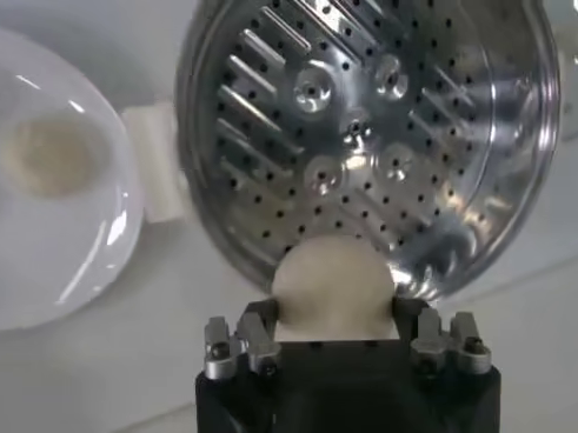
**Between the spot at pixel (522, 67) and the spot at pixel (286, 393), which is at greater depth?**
the spot at pixel (522, 67)

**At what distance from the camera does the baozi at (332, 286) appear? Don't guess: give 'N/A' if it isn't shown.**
0.229 meters

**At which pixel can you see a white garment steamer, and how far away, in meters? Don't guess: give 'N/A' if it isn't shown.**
N/A

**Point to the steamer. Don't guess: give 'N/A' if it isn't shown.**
(371, 130)

